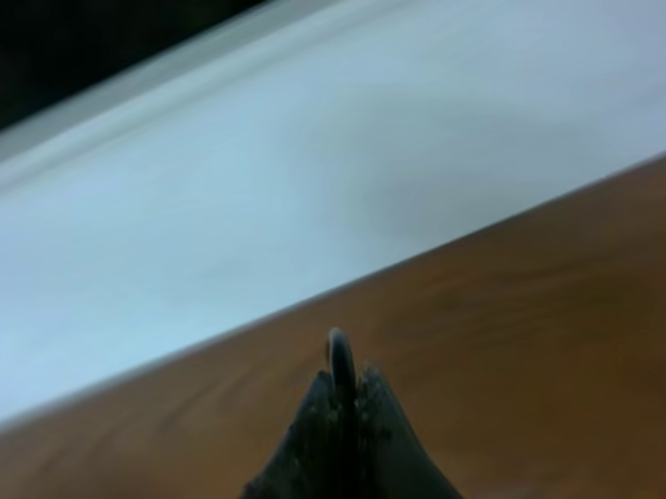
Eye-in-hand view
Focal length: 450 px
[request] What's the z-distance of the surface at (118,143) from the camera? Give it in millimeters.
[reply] The surface at (118,143) sits about 404 millimeters away.
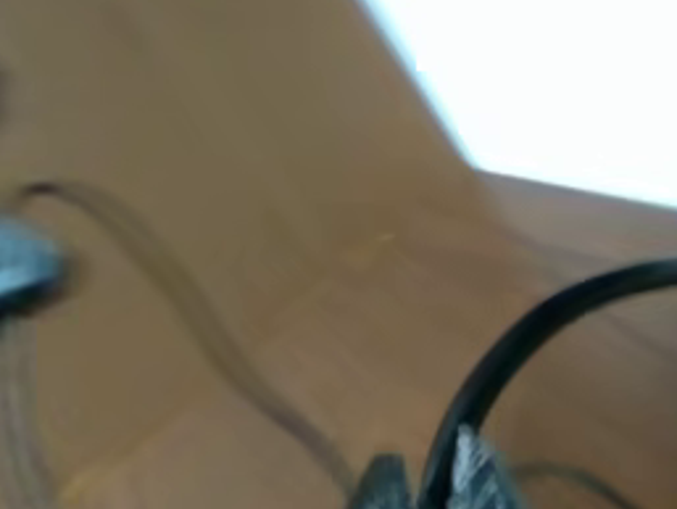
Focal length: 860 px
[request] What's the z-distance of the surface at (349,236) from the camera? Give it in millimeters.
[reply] The surface at (349,236) sits about 1062 millimeters away.
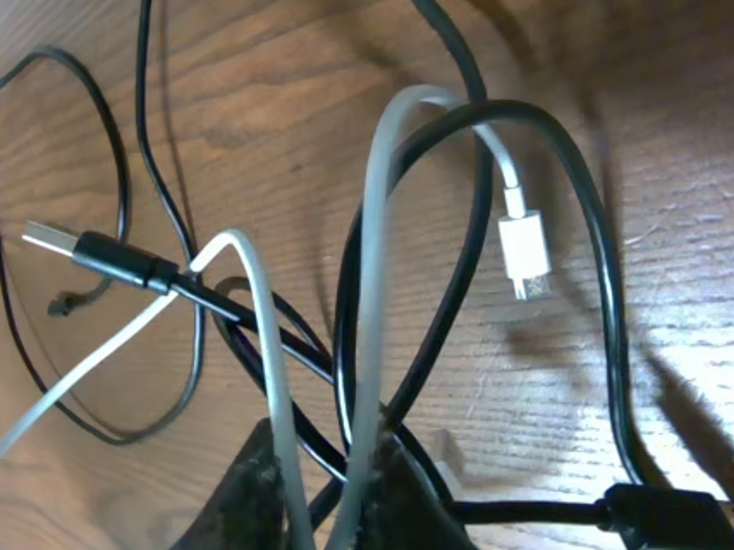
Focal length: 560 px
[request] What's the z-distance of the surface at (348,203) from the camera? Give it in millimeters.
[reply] The surface at (348,203) sits about 202 millimeters away.
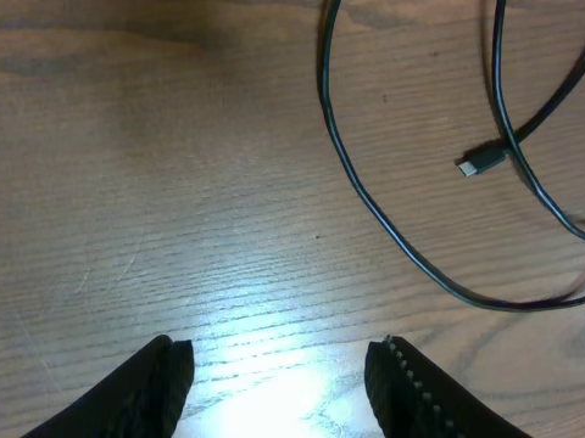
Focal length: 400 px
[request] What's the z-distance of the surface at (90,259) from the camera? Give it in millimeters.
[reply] The surface at (90,259) sits about 196 millimeters away.
